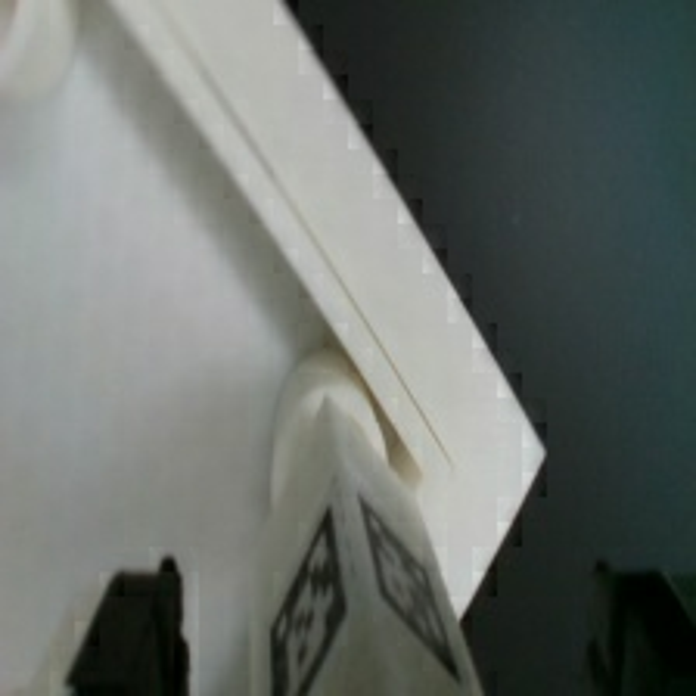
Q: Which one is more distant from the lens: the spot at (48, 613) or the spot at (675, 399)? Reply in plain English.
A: The more distant is the spot at (675, 399).
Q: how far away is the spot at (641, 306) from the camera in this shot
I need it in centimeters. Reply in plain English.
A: I'd estimate 17.5 cm.
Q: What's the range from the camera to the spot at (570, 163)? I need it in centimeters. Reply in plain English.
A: 16.6 cm or so.
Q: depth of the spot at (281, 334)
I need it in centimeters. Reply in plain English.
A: It's 15.3 cm away.
